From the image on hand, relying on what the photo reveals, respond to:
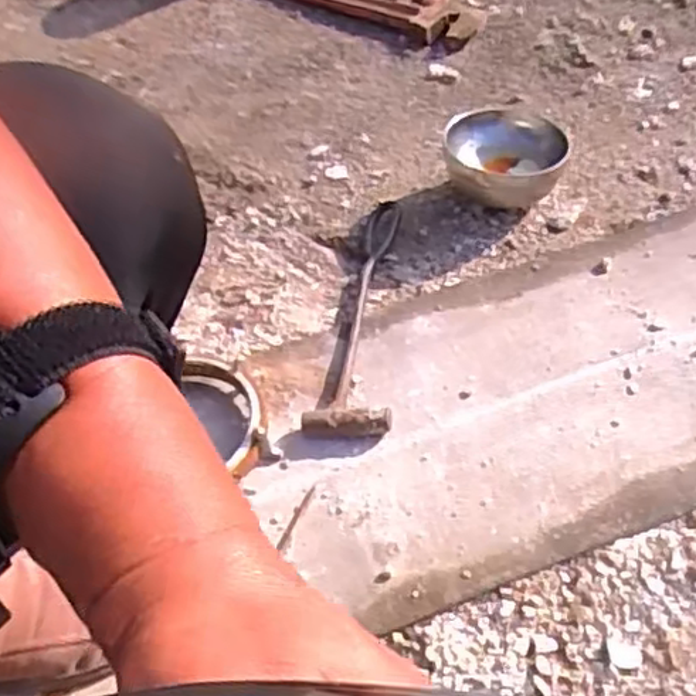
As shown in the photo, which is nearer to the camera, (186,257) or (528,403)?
(186,257)

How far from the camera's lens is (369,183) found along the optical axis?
0.964 meters

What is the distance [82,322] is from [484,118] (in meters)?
0.738

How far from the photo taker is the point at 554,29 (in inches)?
42.55

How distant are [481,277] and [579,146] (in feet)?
0.717

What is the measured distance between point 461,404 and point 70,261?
19.43 inches

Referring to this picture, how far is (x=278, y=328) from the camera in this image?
83.4 centimetres

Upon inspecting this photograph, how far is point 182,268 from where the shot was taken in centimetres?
39.8

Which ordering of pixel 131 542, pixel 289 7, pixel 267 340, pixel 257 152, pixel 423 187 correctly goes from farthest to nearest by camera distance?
pixel 289 7
pixel 257 152
pixel 423 187
pixel 267 340
pixel 131 542

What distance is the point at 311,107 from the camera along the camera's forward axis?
109.3 centimetres

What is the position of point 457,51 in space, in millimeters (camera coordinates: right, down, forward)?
(144, -386, 1094)

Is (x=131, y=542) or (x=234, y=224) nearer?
(x=131, y=542)

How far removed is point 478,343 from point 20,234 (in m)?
0.536

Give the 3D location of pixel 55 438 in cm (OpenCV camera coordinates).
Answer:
(-7.9, 2.5, 23.7)

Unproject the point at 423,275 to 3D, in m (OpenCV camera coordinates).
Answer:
(0.077, -0.073, 0.845)

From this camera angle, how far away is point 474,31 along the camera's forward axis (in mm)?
1104

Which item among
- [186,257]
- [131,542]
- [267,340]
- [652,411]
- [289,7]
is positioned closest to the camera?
[131,542]

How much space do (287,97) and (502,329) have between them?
521 mm

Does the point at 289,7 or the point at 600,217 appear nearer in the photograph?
the point at 600,217

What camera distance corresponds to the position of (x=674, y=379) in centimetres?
69.6

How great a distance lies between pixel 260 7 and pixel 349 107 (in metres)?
0.321

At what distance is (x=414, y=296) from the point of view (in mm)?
826

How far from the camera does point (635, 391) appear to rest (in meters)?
0.695
